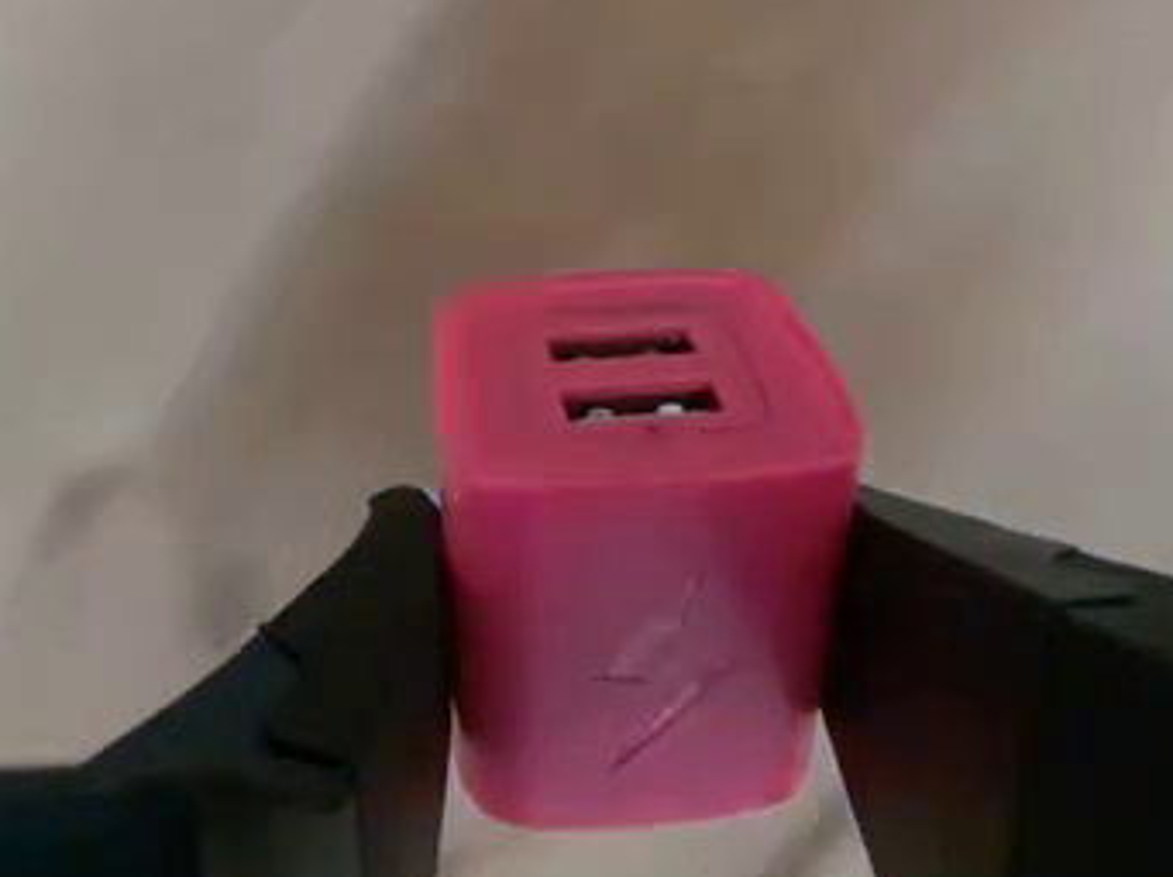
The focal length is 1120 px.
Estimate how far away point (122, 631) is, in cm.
13.5
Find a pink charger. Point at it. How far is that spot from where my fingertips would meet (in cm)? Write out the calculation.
Where the fingertips would meet: pixel (602, 533), depth ≈ 10.9 cm
Pink charger: pixel (644, 410), depth ≈ 9.2 cm
Ahead = object depth − fingertip depth = 9.2 − 10.9 = -1.7 cm
Right of the fingertips ≈ 0.2 cm
Down from the fingertips ≈ -1.3 cm
Total distance = √(ahead² + right² + down²) = √((-1.7)² + 0.2² + (-1.3)²) = 2.1 cm
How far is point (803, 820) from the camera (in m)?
0.142
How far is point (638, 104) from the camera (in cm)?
12.5
